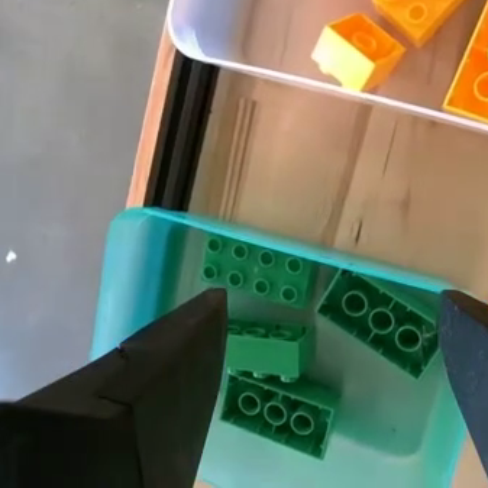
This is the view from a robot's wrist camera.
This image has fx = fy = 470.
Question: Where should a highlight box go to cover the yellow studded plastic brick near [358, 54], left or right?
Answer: Right

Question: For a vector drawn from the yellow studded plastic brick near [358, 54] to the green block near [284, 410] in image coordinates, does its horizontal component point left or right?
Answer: Left

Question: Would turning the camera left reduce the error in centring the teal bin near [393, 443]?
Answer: No

